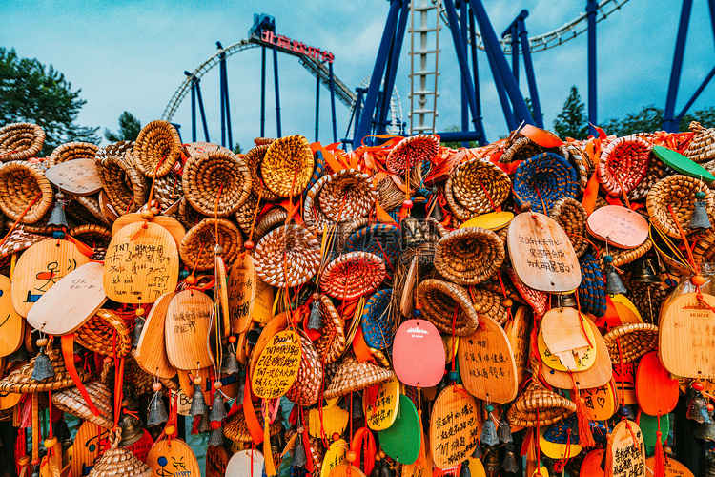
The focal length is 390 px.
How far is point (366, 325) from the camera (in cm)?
44.4
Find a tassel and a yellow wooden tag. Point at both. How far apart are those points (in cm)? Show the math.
Tassel: pixel (582, 422), depth ≈ 43.2 cm
Yellow wooden tag: pixel (140, 264), depth ≈ 42.0 cm
Difference across the image ≈ 52.0 cm
Depth difference = 43.2 − 42.0 = 1.2 cm
Straight-line distance = √(difference across the image² + depth difference²) = √(52.0² + 1.2²) = 52.0 cm
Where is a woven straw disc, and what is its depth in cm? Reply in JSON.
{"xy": [469, 255], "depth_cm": 43.5}
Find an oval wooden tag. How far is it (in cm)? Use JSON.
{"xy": [488, 363], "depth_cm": 42.7}
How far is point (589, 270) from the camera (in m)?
0.442
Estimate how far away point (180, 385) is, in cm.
43.0
